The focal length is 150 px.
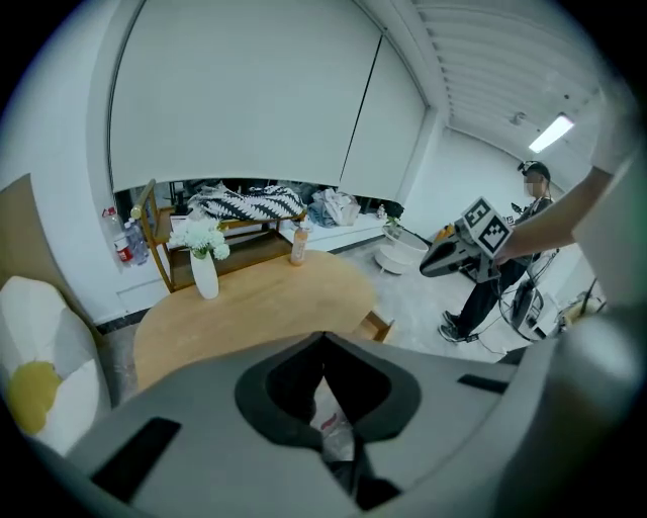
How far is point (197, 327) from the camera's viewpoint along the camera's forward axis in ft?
1.240

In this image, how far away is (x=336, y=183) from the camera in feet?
4.882

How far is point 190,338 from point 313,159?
54.19 inches

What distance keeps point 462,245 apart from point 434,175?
3.831 metres

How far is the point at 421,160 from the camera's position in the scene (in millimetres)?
2245

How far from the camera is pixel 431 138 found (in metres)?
2.041

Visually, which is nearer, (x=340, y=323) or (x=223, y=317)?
(x=223, y=317)

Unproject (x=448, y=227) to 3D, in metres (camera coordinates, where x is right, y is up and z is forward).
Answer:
(2.773, 0.685, 2.804)

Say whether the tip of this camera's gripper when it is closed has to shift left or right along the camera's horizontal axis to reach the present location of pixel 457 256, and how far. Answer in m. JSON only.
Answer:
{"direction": "right", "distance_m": 0.253}

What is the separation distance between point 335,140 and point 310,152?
0.291 meters

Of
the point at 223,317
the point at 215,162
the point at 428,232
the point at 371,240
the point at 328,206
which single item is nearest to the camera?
the point at 223,317

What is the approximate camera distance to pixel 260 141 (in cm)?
80.3

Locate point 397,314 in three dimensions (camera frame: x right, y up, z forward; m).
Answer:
(0.686, -0.518, 1.280)

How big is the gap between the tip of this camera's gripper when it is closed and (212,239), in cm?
40.3

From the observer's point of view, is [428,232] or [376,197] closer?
[376,197]

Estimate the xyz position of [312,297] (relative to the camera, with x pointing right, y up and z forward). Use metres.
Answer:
(-0.043, -0.165, 0.616)

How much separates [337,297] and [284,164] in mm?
1005

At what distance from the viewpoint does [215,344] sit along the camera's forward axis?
0.359 m

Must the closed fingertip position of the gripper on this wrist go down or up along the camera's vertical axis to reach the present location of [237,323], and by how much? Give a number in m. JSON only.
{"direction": "down", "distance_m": 0.160}

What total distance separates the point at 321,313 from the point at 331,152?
1.336m

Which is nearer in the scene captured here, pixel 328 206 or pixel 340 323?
pixel 340 323

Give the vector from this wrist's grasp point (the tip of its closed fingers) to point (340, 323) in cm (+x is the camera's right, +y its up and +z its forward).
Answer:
(5.5, -19.0, 43.1)

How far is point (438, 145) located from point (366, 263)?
3279 mm

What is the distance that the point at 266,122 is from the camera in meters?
0.749

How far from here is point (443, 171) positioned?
262.2 centimetres

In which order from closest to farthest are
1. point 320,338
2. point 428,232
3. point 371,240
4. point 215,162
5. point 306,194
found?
point 320,338, point 215,162, point 306,194, point 371,240, point 428,232

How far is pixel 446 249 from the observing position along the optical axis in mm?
288
